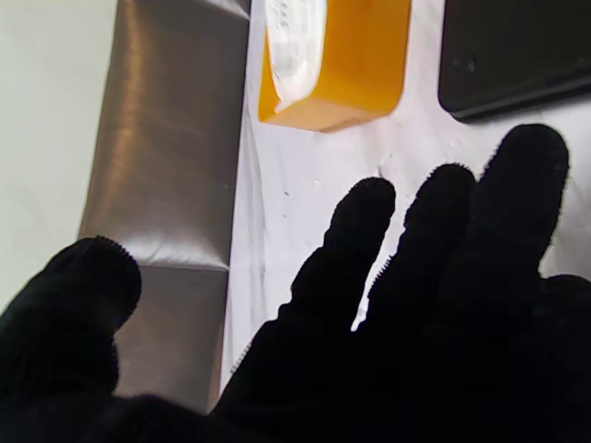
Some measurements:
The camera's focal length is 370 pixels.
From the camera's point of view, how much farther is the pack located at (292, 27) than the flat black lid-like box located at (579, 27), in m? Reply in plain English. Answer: Just about 0.148 m.
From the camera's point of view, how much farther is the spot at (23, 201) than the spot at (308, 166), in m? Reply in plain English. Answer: Just about 0.123 m.
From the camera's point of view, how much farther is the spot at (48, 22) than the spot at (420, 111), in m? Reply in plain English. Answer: Just about 0.266 m.
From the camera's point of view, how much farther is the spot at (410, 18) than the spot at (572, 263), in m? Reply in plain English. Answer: Just about 0.097 m.
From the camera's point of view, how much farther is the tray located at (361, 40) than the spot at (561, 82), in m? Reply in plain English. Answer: Just about 0.087 m.
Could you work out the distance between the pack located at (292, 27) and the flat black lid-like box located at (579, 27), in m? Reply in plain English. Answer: ~0.191 m
